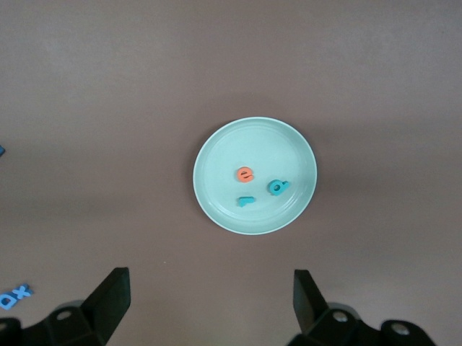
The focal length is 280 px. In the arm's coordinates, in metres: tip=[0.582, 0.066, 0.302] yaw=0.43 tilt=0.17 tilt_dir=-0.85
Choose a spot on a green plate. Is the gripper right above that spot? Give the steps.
Green plate: pixel (216, 162)
Spot straight below the gripper: (214, 160)
Gap right in the picture ≈ 0.004 m
Gap up in the picture ≈ -0.004 m
Picture right, in the arm's axes = (cos(yaw), sin(yaw)) = (cos(0.43), sin(0.43)) = (0.909, 0.417)
Picture up, in the arm's axes = (-sin(yaw), cos(yaw)) = (-0.417, 0.909)
Move = gap right · picture right + gap up · picture up = 0.004 · (0.909, 0.417) + (-0.004) · (-0.417, 0.909) = (0.005, -0.002) m
Goal = tip + move = (0.582, 0.066) + (0.005, -0.002) = (0.587, 0.064) m
Distance to move = √(0.005² + (-0.002)²) = 0.005 m
Lined up (within 0.02 m)? 0.005 < 0.02, so yes
